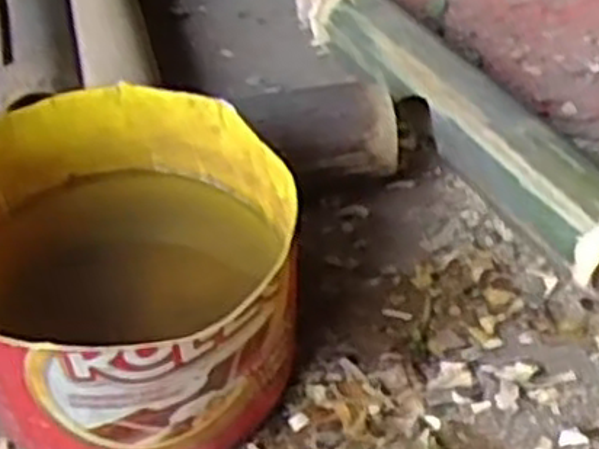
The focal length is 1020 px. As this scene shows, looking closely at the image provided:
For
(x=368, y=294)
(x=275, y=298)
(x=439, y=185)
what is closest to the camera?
(x=275, y=298)

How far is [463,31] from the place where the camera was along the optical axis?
64.8 centimetres

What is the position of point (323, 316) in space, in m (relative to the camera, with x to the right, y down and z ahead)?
(0.012, 0.044, 0.493)

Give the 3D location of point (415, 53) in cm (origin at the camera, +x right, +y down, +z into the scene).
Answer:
(6.4, -9.4, 55.9)

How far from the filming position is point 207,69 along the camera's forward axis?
2.125ft

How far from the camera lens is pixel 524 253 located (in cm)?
52.2

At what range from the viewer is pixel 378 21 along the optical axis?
1.910ft

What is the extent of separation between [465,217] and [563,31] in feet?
0.589

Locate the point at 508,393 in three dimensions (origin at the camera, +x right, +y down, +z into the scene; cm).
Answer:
(9.4, 7.6, 45.8)

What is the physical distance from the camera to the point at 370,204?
0.544 m

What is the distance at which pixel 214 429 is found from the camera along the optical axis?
0.422 meters

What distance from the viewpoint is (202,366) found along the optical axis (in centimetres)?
38.5

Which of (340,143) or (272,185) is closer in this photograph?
(272,185)

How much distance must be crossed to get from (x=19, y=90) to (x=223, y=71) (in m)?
0.137

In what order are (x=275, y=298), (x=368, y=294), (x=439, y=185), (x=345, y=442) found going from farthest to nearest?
(x=439, y=185) → (x=368, y=294) → (x=345, y=442) → (x=275, y=298)

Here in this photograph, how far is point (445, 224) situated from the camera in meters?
0.534

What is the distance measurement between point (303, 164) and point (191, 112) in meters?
0.080

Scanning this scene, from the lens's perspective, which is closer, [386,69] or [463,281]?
[463,281]

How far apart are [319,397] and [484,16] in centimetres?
31.2

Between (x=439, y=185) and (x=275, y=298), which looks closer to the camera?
(x=275, y=298)

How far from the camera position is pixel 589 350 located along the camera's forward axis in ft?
1.565

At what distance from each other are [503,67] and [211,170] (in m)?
0.228

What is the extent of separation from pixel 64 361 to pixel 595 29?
1.401 ft
